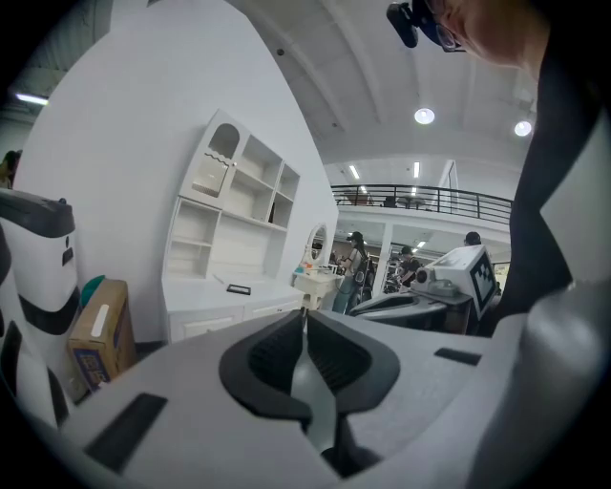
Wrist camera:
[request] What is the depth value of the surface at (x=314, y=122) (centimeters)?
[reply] approximately 403 cm
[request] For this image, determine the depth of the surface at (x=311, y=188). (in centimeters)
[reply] approximately 219 cm
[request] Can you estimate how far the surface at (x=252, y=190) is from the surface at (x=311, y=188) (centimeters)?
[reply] approximately 111 cm
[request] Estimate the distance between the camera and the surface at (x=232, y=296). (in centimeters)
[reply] approximately 79 cm
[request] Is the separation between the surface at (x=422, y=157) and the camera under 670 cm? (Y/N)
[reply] Y
